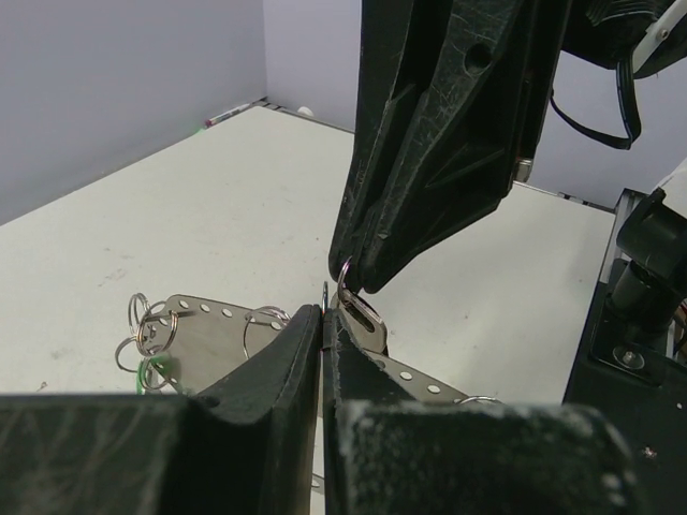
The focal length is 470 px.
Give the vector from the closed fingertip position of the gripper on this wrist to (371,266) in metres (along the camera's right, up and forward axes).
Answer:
(0.016, 0.016, 0.000)

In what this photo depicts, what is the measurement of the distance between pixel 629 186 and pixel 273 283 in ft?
1.958

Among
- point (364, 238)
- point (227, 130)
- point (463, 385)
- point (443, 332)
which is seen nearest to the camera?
point (364, 238)

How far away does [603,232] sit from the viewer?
0.683 metres

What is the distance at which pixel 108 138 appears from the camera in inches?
30.15

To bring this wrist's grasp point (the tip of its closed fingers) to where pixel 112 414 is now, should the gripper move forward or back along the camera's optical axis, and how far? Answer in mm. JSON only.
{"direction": "back", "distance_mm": 116}

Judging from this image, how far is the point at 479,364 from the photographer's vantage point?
1.569ft

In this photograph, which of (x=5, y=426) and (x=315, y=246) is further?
(x=315, y=246)

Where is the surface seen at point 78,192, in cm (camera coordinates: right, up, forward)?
(-40.0, 9.8, 69.5)

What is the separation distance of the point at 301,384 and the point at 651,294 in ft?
1.692

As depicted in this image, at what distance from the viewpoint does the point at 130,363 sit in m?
0.456

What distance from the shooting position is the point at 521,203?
73.4 centimetres

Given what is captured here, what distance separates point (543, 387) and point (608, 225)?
13.99 inches

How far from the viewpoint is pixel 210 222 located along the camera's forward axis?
0.648 meters

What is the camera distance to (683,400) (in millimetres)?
450

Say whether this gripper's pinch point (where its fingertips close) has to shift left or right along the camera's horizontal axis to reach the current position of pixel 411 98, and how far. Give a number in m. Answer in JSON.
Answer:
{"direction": "right", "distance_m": 0.030}

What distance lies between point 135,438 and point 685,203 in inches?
20.62

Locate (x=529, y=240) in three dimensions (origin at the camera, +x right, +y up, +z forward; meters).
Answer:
(0.262, 0.023, 0.655)

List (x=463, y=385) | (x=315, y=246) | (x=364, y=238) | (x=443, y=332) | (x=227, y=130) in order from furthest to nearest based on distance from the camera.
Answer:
1. (x=227, y=130)
2. (x=315, y=246)
3. (x=443, y=332)
4. (x=463, y=385)
5. (x=364, y=238)

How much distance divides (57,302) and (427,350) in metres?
0.415

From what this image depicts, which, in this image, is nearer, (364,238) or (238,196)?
(364,238)

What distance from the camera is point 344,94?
95.1cm

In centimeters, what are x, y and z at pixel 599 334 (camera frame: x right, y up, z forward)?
(27.8, -8.3, 50.4)

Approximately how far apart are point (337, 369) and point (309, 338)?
0.024 m

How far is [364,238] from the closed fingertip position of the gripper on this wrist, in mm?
28

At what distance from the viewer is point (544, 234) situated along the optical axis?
0.670 metres
